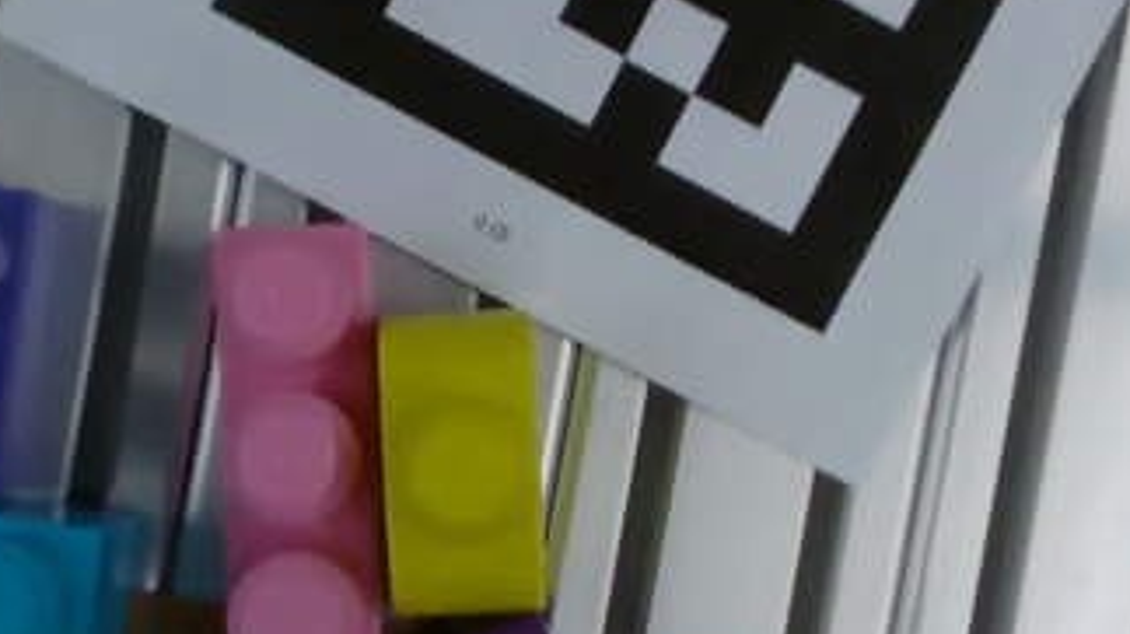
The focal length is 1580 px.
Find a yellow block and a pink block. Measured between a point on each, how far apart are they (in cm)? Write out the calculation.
Yellow block: at (456, 362), depth: about 31.2 cm
Pink block: at (302, 460), depth: about 30.5 cm
Offset across the image: about 3.5 cm
Depth offset = 31.2 - 30.5 = 0.7 cm
Distance = sqrt(offset across the image^2 + depth offset^2) = sqrt(3.5^2 + 0.7^2) = 3.6 cm
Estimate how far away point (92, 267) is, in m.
0.342
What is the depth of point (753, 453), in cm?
34.9
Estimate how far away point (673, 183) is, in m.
0.345
